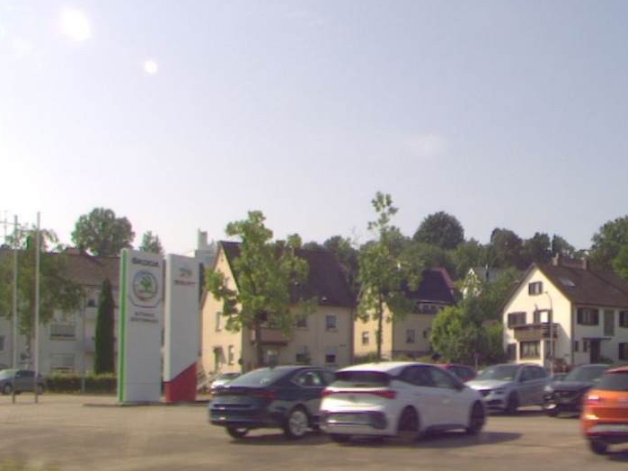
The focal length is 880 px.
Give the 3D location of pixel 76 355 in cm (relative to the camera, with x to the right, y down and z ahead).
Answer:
(-2041, 1028, 8079)

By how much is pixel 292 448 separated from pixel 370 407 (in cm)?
166

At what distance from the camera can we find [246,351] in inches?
2774

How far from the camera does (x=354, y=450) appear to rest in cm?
1580

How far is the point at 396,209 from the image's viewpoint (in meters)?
59.2

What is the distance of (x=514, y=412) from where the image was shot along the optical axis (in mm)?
25619

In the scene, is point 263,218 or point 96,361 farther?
point 96,361

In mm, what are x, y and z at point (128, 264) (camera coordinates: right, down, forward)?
(-7216, 1212, 36959)

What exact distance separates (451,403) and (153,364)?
71.7ft

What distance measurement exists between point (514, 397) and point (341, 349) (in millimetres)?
48736

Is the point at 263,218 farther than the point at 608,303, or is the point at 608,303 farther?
the point at 608,303

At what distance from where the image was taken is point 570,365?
224ft

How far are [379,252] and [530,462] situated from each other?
153 feet

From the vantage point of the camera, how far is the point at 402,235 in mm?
57650

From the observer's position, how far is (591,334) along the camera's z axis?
73815 millimetres

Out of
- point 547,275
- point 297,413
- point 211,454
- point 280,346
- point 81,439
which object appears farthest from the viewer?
point 547,275

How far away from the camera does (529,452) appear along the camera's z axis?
14.5 metres

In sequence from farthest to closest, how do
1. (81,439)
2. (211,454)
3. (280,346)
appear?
(280,346) > (81,439) > (211,454)

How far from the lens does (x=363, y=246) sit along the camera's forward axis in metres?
60.0

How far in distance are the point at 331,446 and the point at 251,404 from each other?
1926 millimetres

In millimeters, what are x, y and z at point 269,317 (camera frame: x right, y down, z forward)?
(-3426, 6333, 71778)

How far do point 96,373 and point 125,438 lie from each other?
5120 centimetres

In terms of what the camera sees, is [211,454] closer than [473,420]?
Yes
